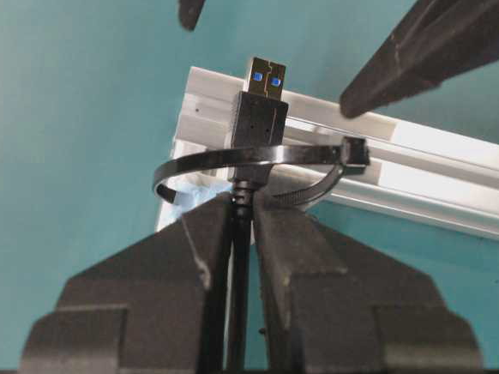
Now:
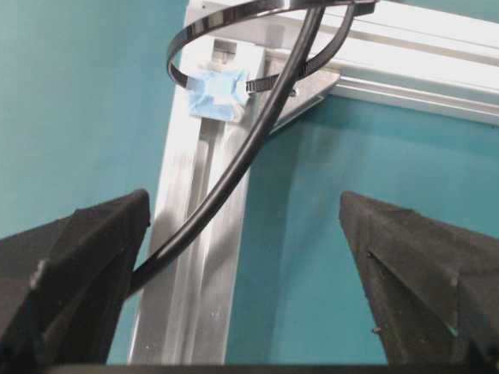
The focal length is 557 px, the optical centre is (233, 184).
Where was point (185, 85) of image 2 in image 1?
[172, 201]
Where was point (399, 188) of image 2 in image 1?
hidden
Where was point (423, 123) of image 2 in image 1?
[410, 231]
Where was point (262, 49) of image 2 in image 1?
hidden
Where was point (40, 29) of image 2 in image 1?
[26, 117]
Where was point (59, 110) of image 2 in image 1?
[40, 204]
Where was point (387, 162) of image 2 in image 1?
hidden
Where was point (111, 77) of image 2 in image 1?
[97, 171]
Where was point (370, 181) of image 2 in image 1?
hidden
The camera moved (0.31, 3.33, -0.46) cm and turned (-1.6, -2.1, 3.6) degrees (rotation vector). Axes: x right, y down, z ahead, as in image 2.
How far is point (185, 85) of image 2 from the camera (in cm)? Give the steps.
Same point in image 1: (172, 201)
Lens distortion: small
Corrected for the turn = (172, 201) rotated by (1.6, 2.1, -3.6) degrees = (193, 189)
Shift in y = 189 - 85 = 104 px
Pixels from centre = 189 - 184 = 5 px
Depth = (focal length · move down - pixels from centre · move ahead) / shift = (557 · 3.33 - 5 · (-0.46)) / 104 = (1854.81 - (-2.3)) / 104 = 1857.11 / 104 = 17.9 cm
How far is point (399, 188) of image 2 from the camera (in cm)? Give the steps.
Same point in image 1: hidden, so can't triangulate
Depth by eye ≈ 22.0 cm
